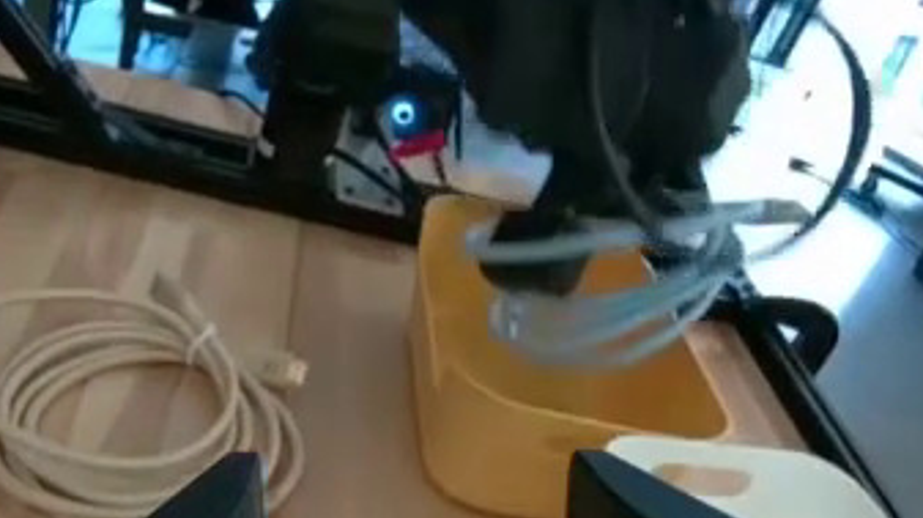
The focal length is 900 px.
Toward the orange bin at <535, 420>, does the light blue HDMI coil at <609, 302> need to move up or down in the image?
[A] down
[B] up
A
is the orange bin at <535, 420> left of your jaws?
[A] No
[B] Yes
A
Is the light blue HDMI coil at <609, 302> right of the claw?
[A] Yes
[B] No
A
